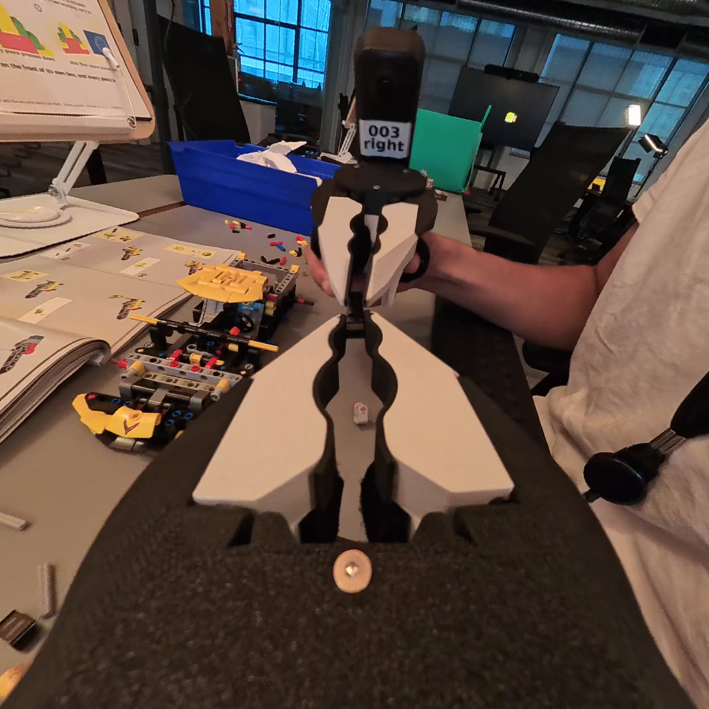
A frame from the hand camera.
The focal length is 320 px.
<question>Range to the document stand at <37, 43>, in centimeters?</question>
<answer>~35.6 centimeters</answer>
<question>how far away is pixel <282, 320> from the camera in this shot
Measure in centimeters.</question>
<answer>~36.3 centimeters</answer>
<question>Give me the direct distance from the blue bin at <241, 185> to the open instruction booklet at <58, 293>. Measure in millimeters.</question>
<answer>~360 millimeters</answer>
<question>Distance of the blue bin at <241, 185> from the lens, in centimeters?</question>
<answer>~57.4 centimeters</answer>
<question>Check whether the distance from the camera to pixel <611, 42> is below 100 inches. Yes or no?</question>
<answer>no</answer>
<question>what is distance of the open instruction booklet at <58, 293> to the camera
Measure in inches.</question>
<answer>~12.7 inches</answer>
